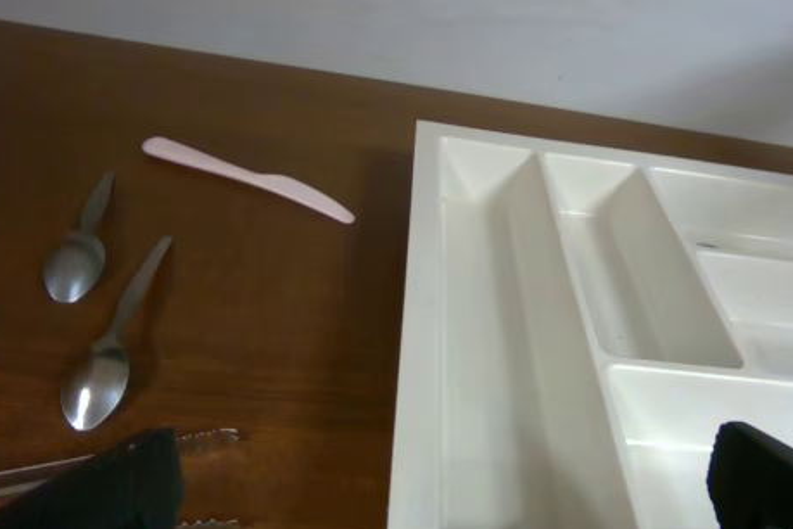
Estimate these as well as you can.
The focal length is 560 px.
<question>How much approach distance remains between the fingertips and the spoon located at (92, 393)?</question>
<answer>126 millimetres.</answer>
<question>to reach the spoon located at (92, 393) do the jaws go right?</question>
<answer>Nope.</answer>
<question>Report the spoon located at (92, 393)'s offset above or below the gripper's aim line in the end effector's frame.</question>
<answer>Down: 93 millimetres.</answer>
